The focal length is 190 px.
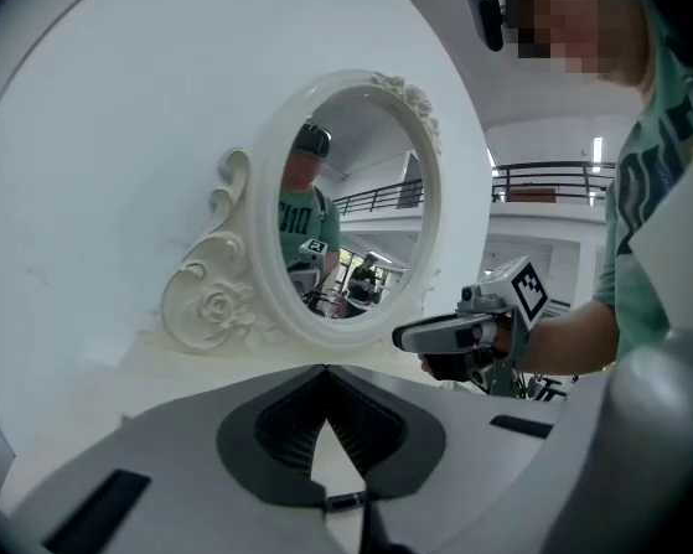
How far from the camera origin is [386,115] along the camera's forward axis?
387mm

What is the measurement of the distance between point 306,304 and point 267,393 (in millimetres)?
301

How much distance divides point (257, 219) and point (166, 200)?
14.7cm

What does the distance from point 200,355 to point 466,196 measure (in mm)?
964

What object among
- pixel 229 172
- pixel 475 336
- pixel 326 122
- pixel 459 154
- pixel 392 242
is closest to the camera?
pixel 475 336

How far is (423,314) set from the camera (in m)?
0.57

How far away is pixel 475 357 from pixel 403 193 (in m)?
0.44

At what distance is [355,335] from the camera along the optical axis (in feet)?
1.34

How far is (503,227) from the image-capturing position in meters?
2.45

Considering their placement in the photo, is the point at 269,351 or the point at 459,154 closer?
the point at 269,351

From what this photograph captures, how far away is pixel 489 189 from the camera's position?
92.8cm

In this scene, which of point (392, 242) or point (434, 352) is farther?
point (392, 242)

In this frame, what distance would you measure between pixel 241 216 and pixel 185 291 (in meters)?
0.13

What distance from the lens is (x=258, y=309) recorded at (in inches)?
11.07

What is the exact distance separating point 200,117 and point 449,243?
734 millimetres

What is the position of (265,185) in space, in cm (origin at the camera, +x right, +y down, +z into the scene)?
(-11.6, -13.4, 24.0)

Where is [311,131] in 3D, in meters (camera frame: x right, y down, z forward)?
(-0.060, -0.267, 0.287)

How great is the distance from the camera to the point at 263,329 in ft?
0.96

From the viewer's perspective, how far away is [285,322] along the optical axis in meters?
0.31

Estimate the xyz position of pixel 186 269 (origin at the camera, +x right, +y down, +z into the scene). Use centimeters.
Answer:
(-21.8, -0.9, 20.5)

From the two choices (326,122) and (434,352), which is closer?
(434,352)

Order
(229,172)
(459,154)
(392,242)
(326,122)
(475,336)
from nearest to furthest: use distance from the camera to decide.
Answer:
(475,336) < (229,172) < (326,122) < (392,242) < (459,154)

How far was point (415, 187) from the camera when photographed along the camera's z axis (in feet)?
1.65
